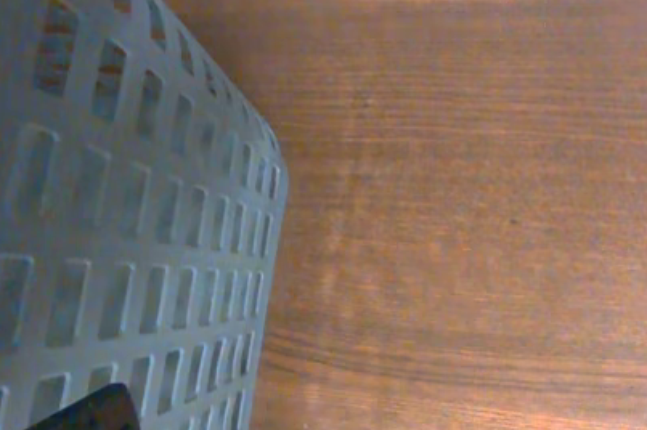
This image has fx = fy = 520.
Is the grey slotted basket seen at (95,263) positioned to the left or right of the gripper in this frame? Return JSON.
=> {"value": "left"}
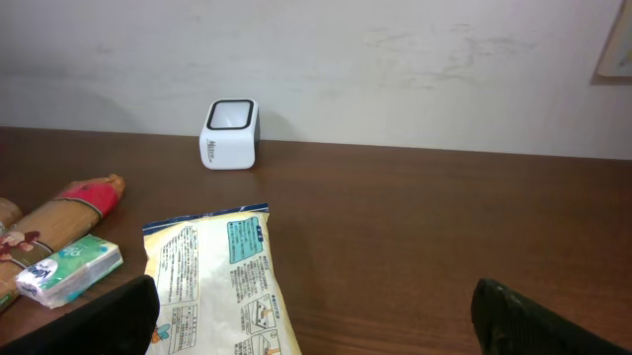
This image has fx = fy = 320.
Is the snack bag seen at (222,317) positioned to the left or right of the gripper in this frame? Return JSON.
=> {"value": "left"}
